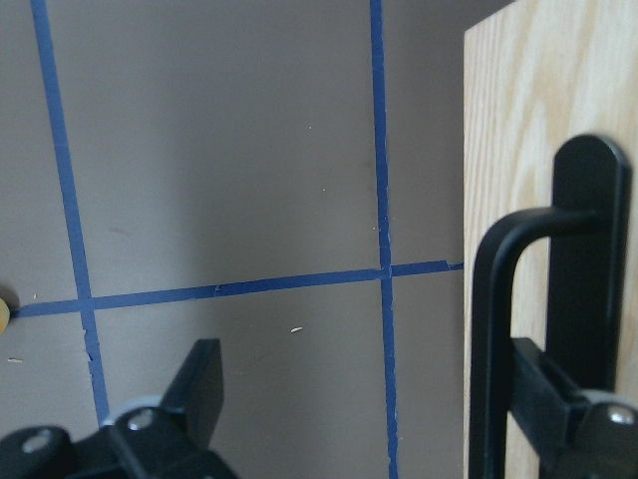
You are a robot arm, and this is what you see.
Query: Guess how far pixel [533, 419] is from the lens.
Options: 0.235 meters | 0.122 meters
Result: 0.122 meters
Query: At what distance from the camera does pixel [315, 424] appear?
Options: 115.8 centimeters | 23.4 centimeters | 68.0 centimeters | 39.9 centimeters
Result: 39.9 centimeters
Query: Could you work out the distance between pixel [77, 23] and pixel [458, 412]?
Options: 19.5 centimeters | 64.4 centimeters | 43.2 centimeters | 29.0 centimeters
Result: 43.2 centimeters
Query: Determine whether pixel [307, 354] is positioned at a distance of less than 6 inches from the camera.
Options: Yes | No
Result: No
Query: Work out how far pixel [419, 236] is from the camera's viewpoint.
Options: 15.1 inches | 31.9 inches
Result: 15.1 inches
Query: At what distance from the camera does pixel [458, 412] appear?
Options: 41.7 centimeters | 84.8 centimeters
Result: 41.7 centimeters
